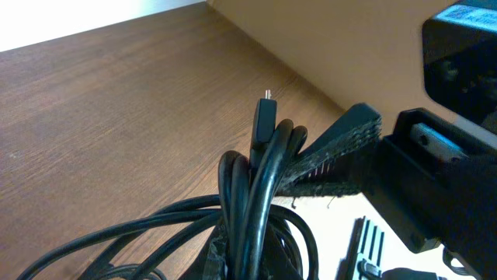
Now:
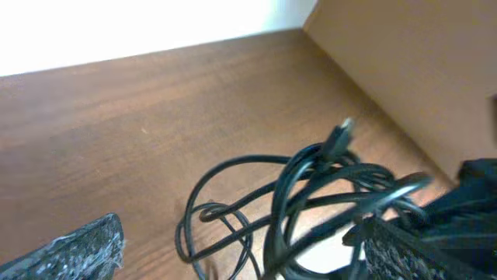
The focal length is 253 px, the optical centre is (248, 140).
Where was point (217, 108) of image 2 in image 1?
[115, 108]
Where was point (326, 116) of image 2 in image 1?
[245, 93]
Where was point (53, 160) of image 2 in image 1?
out of view
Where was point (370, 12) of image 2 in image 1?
out of view
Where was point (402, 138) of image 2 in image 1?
[323, 101]
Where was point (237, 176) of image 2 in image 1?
[152, 182]
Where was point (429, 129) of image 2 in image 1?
[345, 88]
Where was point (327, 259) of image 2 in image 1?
hidden
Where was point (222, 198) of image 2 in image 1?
[138, 212]
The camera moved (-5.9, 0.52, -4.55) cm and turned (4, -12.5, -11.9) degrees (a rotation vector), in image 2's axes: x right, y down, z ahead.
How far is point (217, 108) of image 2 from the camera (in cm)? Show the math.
Match in image 1: (115, 108)
Lens distortion: small
Without the rotation = (115, 108) rotated by (-4, 12.5, 11.9) degrees = (186, 109)
Disparity in x = 186 - 217 = -31 px
Pixels from centre = 186 - 248 = -62 px
Depth = (focal length * move right - pixels from centre * move ahead) / disparity = (253 * (-5.9) - (-62) * (-4.55)) / (-31) = (-1492.7 - 282.1) / (-31) = -1774.8 / (-31) = 57.3 cm
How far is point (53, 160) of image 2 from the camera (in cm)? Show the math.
Match in image 1: out of view, so can't triangulate
Depth ≈ 38.9 cm
